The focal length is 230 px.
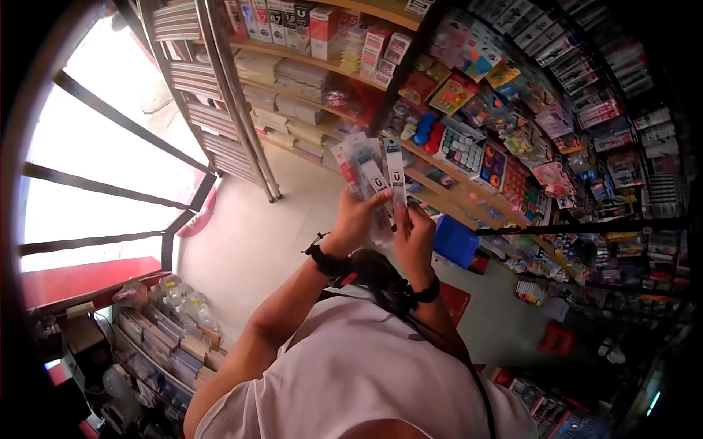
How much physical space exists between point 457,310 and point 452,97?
5.464ft

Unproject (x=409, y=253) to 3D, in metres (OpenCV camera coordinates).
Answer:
(0.077, 0.036, 0.372)

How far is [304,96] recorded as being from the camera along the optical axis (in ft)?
2.494

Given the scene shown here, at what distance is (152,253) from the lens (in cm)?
106.1

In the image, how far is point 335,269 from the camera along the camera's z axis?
0.396m

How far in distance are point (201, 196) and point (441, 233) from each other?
5.365 feet

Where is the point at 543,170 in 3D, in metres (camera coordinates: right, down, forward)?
(0.670, -0.230, 0.620)

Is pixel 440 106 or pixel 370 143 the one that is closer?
pixel 370 143

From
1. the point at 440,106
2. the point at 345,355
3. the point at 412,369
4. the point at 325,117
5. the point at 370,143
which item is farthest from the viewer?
the point at 325,117

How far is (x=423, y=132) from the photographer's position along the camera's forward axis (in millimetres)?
779

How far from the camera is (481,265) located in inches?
67.50

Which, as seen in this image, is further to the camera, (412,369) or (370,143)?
(370,143)

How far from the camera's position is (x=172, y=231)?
1.171 m

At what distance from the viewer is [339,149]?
35.6cm

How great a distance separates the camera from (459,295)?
181.5 cm

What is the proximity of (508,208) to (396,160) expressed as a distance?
2.893ft

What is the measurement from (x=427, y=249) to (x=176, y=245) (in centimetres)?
173.2

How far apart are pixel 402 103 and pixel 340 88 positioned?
25.3cm

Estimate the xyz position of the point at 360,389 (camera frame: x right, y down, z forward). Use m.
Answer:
(-0.003, 0.162, 0.192)

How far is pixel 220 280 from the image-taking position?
52.39 inches

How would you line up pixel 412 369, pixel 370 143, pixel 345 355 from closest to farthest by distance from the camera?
pixel 412 369 → pixel 345 355 → pixel 370 143

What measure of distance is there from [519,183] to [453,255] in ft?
2.385
